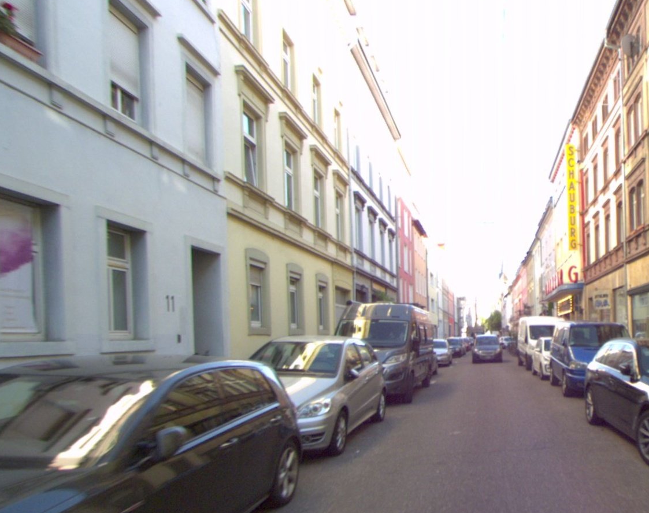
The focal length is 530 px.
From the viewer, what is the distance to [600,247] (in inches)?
1002

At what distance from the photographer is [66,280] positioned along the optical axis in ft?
29.1

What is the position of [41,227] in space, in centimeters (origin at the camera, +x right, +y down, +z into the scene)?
(-358, -29, 878)

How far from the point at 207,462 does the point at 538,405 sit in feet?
30.2

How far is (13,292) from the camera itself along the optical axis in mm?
8400

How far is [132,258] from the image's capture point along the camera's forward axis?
10.5 meters

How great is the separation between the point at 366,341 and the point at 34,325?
7.30m

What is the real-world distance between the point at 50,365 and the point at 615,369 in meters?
7.81

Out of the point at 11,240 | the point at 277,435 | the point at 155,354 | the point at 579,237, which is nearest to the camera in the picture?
the point at 277,435

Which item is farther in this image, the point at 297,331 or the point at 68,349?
the point at 297,331

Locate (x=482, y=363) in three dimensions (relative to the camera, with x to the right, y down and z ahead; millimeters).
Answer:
(8487, 5686, 27385)

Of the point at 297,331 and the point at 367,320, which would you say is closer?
the point at 367,320

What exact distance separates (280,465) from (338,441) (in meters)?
2.13

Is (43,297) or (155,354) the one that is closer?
(43,297)

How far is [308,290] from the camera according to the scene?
1843 cm

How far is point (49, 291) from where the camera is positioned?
865 cm

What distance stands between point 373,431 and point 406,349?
10.8 feet

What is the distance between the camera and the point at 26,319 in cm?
848

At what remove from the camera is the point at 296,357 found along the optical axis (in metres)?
8.33

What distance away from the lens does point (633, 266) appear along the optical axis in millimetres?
18692

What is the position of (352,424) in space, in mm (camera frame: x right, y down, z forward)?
(413, 2451, 7733)

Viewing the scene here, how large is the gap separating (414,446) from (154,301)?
5475 millimetres

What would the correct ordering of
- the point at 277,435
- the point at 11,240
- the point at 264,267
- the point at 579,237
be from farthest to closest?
the point at 579,237 > the point at 264,267 > the point at 11,240 > the point at 277,435
